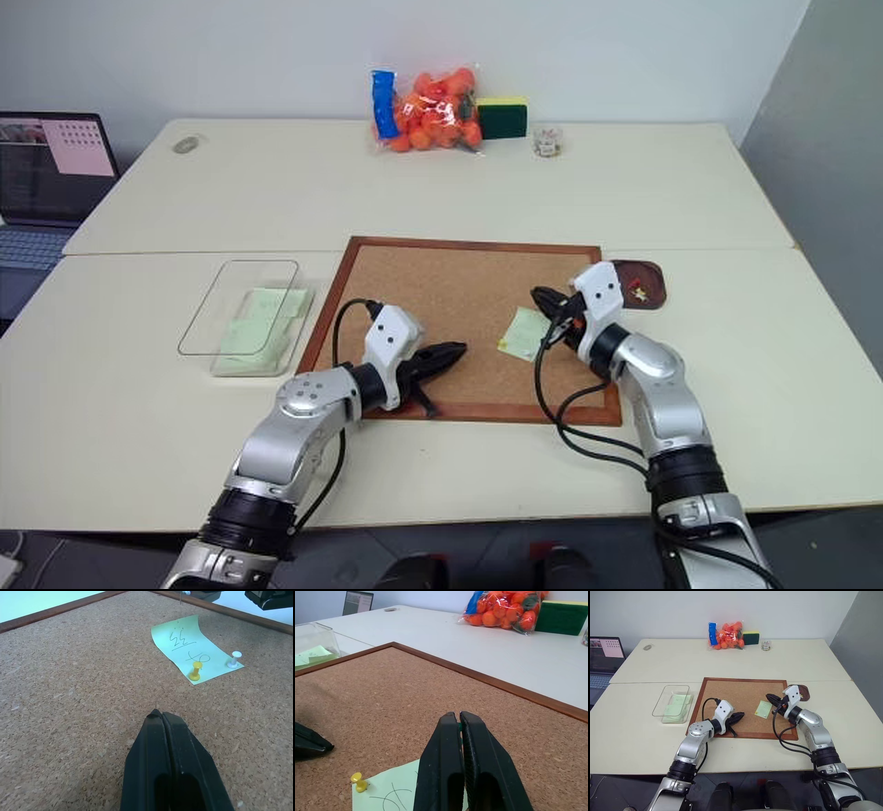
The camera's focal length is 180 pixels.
Is the yellow pushpin at (195, 672) further away from the camera than point (78, 641)? True or false?
false
Distance of the white pushpin at (234, 659) from the lens, in inches? Round it. Number only.
5
What's farther from the viewpoint: point (45, 662) or point (275, 765)?
point (45, 662)
Measure the straight-line distance from point (232, 679) to the yellow pushpin at (195, 672). Measure in inches. Round it. Number only.
1
